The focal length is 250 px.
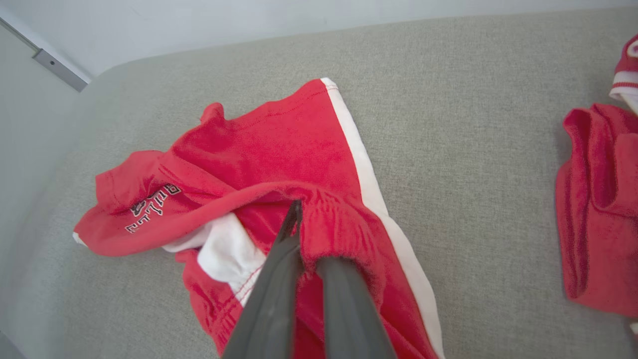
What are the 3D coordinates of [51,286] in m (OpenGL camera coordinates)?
(-0.279, -0.114, -0.241)

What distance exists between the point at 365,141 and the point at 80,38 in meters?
0.940

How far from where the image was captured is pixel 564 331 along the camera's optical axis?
0.376ft

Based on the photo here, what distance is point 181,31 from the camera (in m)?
0.553

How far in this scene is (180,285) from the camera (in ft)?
0.612

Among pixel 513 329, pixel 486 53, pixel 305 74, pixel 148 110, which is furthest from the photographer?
pixel 148 110

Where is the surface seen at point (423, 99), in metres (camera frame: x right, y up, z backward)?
(0.087, 0.064, -0.199)

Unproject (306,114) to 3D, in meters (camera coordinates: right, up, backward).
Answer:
(-0.010, 0.056, -0.217)

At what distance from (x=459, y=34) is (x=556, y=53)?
0.081 meters

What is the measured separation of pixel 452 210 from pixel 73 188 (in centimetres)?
40.9

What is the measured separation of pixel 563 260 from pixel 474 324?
0.194 feet

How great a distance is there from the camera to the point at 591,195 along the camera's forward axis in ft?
0.413

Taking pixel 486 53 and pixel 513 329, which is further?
pixel 486 53

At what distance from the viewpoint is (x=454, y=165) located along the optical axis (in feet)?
0.543

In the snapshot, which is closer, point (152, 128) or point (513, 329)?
point (513, 329)

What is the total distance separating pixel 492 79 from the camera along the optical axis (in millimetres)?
192

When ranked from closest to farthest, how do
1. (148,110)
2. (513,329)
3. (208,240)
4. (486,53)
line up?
(513,329), (208,240), (486,53), (148,110)

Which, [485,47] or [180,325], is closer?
[180,325]

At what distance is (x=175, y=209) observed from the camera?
19.8cm

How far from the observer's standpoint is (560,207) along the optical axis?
5.32 inches

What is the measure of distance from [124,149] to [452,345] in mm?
362

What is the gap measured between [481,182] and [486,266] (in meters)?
0.052

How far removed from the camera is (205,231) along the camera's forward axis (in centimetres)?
18.0
